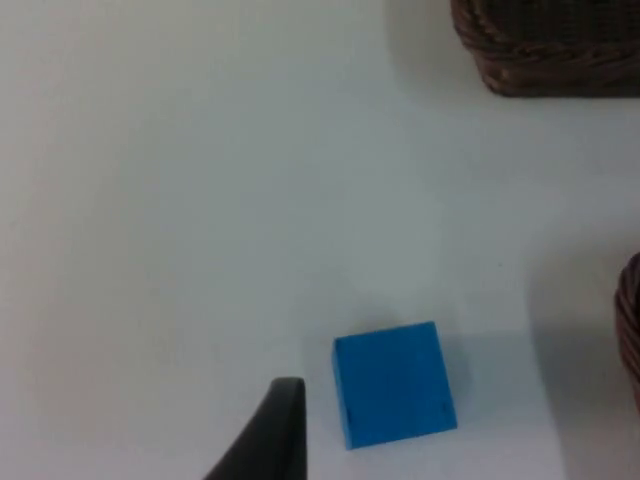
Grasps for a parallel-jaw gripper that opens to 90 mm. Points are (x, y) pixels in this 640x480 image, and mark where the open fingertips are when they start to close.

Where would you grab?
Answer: [[317, 404], [457, 377]]

